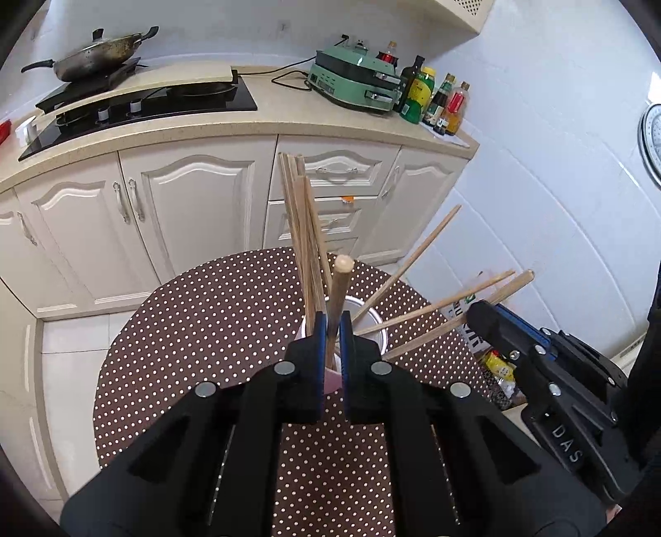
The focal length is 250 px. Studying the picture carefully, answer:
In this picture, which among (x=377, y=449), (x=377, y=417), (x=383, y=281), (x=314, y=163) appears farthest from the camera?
(x=314, y=163)

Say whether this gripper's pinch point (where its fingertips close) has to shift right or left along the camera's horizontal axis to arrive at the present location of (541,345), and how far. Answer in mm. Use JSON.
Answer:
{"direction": "right", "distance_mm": 108}

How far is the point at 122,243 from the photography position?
56.8 cm

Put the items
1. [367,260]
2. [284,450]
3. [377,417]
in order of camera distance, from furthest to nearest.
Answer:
1. [367,260]
2. [284,450]
3. [377,417]

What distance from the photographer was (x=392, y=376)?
2.83 inches

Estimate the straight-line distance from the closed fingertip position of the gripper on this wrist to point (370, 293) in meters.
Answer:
0.264

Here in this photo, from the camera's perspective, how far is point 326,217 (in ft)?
2.897

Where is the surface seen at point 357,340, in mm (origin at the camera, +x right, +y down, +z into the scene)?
(10, 32, 93)

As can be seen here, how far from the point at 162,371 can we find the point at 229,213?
535mm

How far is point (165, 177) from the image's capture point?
50.4 centimetres

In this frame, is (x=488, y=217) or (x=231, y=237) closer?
(x=231, y=237)

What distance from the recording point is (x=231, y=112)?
1.662ft

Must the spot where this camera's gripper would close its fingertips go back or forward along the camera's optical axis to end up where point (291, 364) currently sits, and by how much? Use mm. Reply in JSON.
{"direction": "back", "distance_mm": 51}

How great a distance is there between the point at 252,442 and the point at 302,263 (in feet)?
0.499

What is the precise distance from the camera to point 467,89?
769mm

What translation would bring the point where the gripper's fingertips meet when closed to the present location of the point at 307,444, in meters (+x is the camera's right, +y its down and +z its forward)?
(-0.027, 0.174, 0.094)

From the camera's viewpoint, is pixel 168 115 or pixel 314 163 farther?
pixel 314 163

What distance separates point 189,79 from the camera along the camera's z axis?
44.2cm

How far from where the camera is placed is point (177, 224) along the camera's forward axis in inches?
24.63

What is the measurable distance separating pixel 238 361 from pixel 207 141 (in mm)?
474

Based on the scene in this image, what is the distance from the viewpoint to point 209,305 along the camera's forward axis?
0.993ft

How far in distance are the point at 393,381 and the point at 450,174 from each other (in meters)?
1.067

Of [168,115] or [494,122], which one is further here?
[494,122]

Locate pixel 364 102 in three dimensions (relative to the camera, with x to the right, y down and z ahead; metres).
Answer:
(0.102, -0.480, 0.694)

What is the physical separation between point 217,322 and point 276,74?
3.215ft

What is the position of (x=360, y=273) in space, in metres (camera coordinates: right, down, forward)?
(0.046, 0.028, 0.408)

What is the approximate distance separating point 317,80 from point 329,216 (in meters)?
0.503
